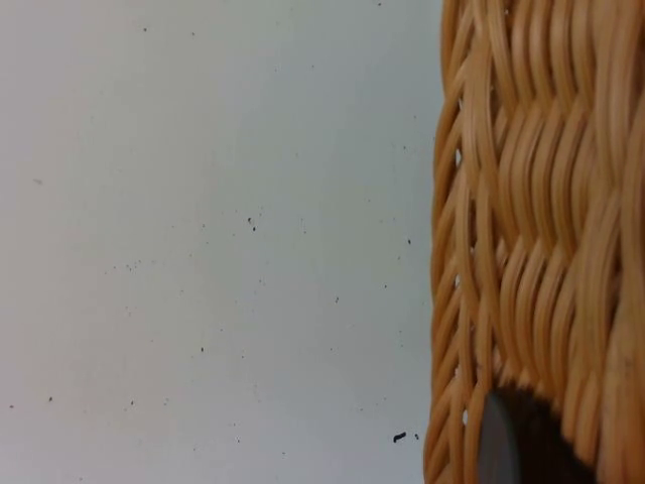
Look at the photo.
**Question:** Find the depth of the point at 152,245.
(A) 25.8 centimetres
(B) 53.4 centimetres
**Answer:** A

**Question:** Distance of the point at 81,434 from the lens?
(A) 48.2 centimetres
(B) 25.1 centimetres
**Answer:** B

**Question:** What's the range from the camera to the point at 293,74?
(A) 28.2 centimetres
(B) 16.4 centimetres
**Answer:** A

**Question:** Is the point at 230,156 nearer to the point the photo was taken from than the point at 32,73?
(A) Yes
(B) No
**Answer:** B

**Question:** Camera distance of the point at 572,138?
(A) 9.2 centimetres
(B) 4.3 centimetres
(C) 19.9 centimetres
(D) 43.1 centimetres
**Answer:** A

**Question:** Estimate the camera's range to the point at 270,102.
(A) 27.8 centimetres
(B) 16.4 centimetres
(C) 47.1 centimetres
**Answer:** A

